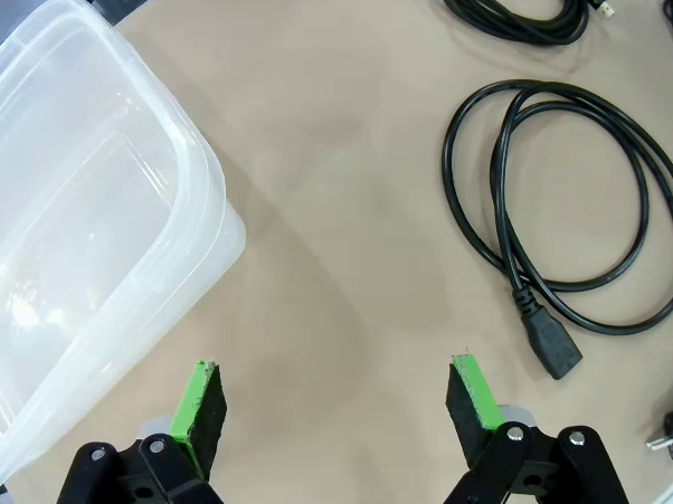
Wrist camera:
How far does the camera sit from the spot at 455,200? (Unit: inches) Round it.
9
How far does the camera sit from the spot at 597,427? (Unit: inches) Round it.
8
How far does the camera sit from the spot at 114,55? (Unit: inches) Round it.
6
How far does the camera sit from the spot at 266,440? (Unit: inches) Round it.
9
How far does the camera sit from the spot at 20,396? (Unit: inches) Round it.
10
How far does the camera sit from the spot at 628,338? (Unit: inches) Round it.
9
